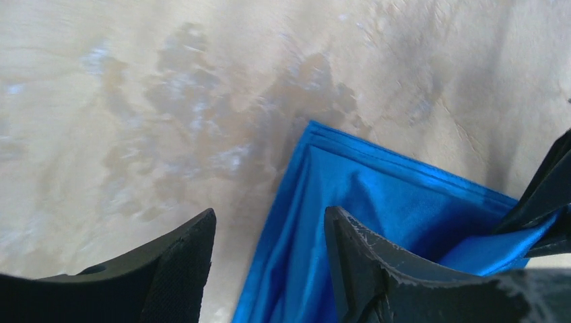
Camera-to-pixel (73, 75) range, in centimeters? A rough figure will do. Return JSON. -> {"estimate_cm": 17}
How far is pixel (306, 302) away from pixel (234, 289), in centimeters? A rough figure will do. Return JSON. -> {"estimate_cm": 5}
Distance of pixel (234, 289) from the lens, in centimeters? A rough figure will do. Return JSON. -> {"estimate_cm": 18}
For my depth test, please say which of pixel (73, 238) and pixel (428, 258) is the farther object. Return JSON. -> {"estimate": "pixel (428, 258)"}
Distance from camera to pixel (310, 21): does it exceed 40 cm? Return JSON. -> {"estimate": false}
